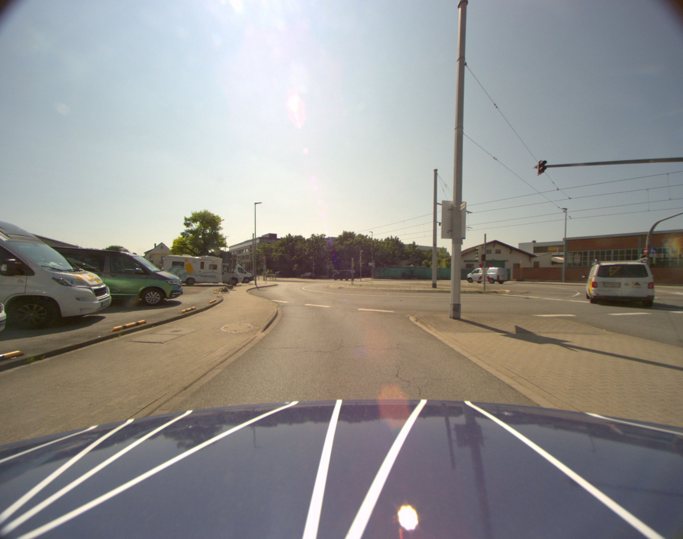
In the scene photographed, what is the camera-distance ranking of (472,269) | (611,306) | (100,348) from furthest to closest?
(472,269) → (611,306) → (100,348)

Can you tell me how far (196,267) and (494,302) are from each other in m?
23.8

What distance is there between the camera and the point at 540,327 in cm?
763

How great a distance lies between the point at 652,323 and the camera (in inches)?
333

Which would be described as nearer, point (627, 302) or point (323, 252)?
point (627, 302)

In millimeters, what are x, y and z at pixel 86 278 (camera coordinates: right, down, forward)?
(-7198, 252, 6997)

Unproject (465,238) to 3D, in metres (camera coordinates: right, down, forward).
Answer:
(3.91, -0.97, 7.91)

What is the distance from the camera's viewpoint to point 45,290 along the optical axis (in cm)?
562

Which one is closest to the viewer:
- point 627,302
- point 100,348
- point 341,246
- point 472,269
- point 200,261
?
point 100,348

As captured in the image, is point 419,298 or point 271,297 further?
point 271,297

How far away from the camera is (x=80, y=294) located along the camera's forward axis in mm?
6013

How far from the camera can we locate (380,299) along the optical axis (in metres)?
14.9

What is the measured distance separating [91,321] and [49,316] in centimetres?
176

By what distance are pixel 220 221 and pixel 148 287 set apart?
47531 mm

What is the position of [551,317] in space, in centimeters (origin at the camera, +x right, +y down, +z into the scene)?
(819, 187, 974)

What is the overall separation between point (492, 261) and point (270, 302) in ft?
160

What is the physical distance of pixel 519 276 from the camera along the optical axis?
35348 millimetres

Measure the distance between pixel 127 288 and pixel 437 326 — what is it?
10697 millimetres

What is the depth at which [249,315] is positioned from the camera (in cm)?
941

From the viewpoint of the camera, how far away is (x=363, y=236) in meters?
64.2

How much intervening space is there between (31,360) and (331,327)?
19.9ft

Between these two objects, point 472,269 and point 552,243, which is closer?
point 472,269

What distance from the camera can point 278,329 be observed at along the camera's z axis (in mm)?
7597
